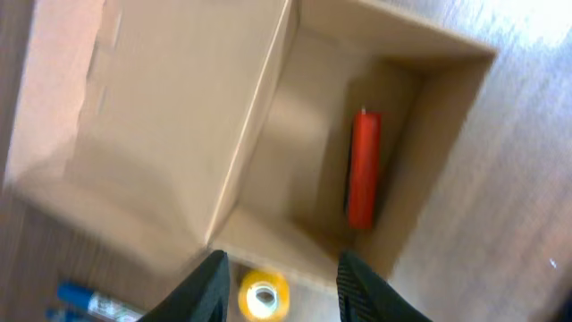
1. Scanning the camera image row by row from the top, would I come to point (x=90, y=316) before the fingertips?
No.
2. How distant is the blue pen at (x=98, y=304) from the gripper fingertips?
About 33.2 centimetres straight-line.
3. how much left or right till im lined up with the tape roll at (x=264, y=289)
2.2 centimetres to the left, roughly.
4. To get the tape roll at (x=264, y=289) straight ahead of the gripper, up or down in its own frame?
It's down.
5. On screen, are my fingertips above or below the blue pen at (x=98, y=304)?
In the image, the fingertips are above the blue pen at (x=98, y=304).
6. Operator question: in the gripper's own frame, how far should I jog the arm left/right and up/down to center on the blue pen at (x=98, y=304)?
It's 20.9 centimetres to the left and 21.2 centimetres down.
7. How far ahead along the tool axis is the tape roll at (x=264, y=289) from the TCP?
Something like 14.5 centimetres.
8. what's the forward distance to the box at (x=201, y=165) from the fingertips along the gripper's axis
Around 10.7 centimetres forward.
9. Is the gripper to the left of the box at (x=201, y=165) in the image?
no
